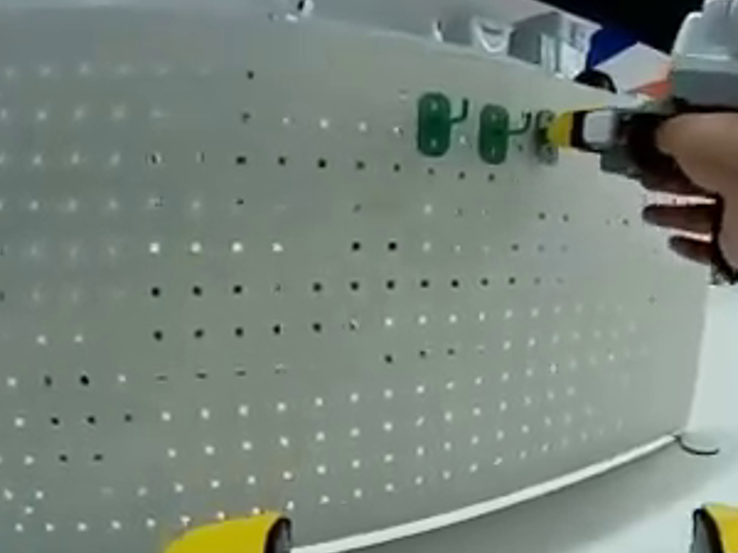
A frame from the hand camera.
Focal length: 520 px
Less than 22 inches from the camera: is that where the point at (109, 178) is? Reply YES or NO. -> YES
For this image, determine the depth of the point at (559, 217). (Unit: inches) -> 15.7 inches
Check which of the point at (340, 156) and the point at (618, 197) is farther from the camera. -> the point at (618, 197)
Quick one: depth of the point at (594, 325), in inches? -> 17.0 inches
does the point at (217, 207) sit further than 5 inches away from the lens
Reply YES or NO. -> YES
